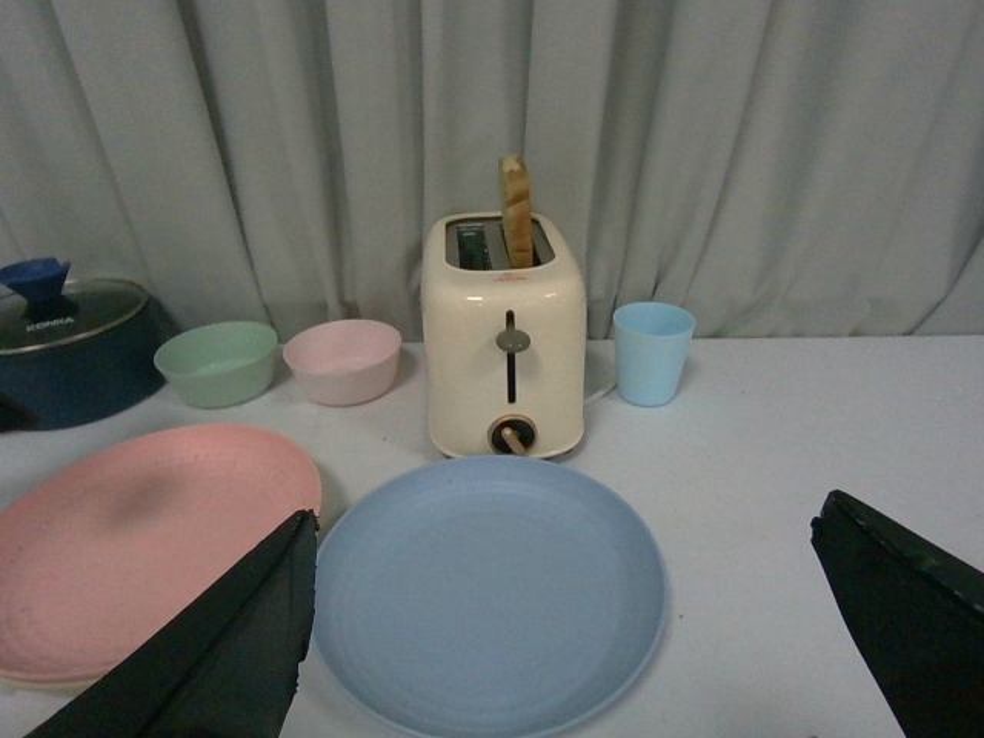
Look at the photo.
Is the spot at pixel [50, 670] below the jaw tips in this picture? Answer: yes
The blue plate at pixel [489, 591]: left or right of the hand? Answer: left
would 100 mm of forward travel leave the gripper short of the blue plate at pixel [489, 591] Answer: yes
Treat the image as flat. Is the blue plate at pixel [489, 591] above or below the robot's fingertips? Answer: below
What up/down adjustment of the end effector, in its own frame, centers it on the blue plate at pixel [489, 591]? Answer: 255 mm down
